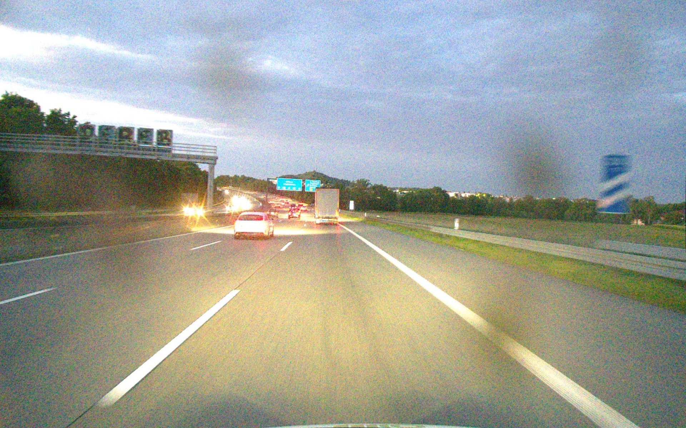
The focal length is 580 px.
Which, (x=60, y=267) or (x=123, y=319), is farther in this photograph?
(x=60, y=267)

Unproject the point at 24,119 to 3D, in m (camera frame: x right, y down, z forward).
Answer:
(-43.62, -11.73, 77.62)

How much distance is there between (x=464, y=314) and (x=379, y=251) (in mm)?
13566

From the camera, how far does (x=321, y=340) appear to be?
6.91 metres

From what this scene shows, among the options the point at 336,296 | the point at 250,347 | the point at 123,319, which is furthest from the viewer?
the point at 336,296

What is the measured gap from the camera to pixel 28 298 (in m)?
9.75

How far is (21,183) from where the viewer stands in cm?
6945

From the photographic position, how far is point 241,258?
58.8 ft

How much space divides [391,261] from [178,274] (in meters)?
6.67

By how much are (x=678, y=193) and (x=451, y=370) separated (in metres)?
12.0

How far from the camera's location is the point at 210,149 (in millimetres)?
57858

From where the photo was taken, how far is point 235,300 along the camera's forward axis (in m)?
9.78

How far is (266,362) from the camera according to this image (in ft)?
19.1

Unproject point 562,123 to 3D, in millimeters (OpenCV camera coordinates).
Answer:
(5840, -2282, 15785)

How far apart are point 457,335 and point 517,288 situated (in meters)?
5.05

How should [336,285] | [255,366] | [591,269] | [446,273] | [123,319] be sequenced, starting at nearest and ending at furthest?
[255,366] → [123,319] → [336,285] → [591,269] → [446,273]

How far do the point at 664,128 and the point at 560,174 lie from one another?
9.01ft

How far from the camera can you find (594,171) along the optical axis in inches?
551

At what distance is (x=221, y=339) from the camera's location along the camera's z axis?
22.4 feet

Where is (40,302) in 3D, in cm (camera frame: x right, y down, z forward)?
(-501, 144, 939)

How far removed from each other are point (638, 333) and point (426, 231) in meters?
28.7

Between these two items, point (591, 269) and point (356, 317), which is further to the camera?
point (591, 269)

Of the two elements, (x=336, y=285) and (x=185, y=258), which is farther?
(x=185, y=258)
